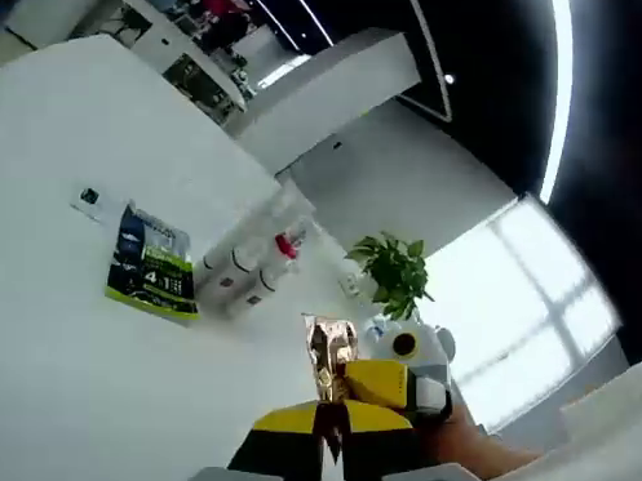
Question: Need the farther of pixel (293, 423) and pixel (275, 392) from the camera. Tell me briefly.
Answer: The farther one is pixel (275, 392).

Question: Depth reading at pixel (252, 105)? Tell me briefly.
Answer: 105.9 inches, roughly.

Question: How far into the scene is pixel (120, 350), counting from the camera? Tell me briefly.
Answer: Roughly 7.2 inches from the viewpoint.

